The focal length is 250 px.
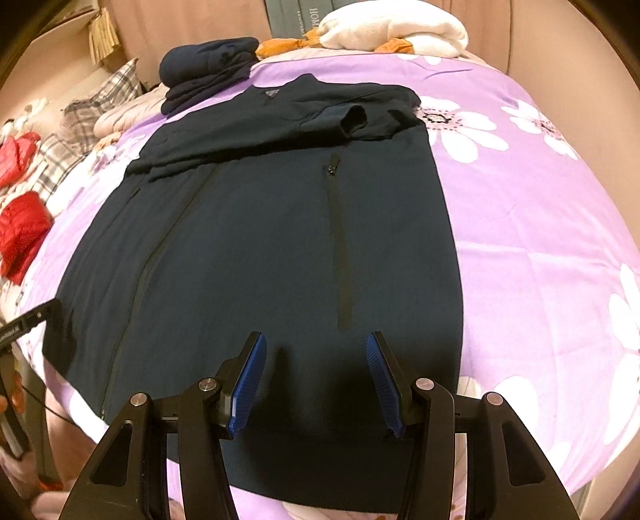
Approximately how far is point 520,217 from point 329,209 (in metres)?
0.20

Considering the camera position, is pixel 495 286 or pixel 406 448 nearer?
pixel 406 448

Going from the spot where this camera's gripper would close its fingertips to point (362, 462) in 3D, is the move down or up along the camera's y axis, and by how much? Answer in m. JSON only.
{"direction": "down", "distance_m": 0.066}

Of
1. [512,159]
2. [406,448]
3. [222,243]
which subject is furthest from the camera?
[512,159]

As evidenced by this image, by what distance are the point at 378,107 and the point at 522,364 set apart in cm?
35.8

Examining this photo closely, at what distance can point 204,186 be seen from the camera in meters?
0.27

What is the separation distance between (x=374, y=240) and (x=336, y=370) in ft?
0.32

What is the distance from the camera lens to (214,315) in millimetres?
163

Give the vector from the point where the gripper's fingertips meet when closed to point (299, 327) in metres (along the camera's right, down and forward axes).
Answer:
(-0.014, -0.002, 0.021)

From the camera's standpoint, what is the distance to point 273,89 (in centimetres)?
46.4

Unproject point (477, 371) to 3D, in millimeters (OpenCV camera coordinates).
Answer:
(101, 64, 125)

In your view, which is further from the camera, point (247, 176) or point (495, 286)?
point (247, 176)

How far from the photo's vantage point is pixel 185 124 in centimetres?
35.5

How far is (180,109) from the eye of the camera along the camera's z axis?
0.55 meters

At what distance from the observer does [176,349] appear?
0.15 meters

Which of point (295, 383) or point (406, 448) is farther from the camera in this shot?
point (295, 383)

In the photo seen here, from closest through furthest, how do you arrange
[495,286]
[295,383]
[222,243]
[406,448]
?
1. [406,448]
2. [295,383]
3. [495,286]
4. [222,243]

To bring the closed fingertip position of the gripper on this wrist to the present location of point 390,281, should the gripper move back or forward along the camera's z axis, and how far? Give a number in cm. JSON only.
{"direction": "forward", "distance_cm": 2.7}

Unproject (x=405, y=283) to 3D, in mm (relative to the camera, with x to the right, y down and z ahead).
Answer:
(55, 8, 153)

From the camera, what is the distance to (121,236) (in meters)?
0.24

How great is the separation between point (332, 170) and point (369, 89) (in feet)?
0.78

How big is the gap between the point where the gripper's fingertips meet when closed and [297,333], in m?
0.03

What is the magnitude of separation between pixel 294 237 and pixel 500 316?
0.555ft

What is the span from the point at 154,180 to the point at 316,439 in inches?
16.35

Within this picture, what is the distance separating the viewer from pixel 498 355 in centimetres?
12.7

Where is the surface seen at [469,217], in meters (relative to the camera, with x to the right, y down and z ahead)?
(0.138, -0.051, 0.194)

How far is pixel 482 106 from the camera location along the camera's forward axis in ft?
1.16
